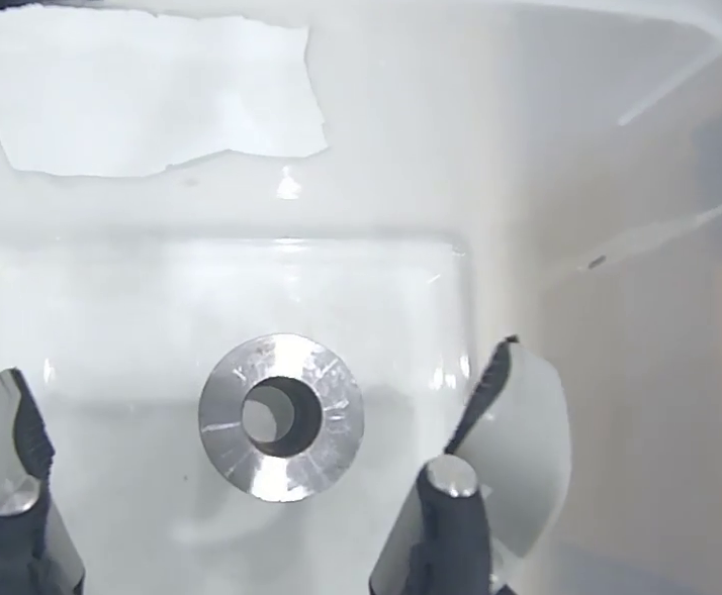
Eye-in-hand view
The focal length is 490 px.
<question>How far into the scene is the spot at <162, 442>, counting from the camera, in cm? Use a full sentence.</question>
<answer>The spot at <162, 442> appears at a camera distance of 14.2 centimeters.</answer>
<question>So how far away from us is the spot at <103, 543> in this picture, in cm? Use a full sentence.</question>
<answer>Judging by eye, the spot at <103, 543> is 13.1 centimeters from the camera.</answer>
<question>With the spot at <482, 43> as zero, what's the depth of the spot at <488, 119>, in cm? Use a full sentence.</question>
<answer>The depth of the spot at <488, 119> minus the depth of the spot at <482, 43> comes out to 2.4 centimeters.</answer>
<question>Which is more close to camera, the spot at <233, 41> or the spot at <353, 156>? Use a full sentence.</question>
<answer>Of the spot at <233, 41> and the spot at <353, 156>, the lower depth value goes to the spot at <233, 41>.</answer>
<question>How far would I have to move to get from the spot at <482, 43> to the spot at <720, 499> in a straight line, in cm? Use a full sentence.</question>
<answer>From the spot at <482, 43> to the spot at <720, 499> it is 9.1 centimeters.</answer>
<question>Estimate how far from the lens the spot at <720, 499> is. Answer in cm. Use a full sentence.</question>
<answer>In camera coordinates, the spot at <720, 499> has a depth of 9.2 centimeters.</answer>
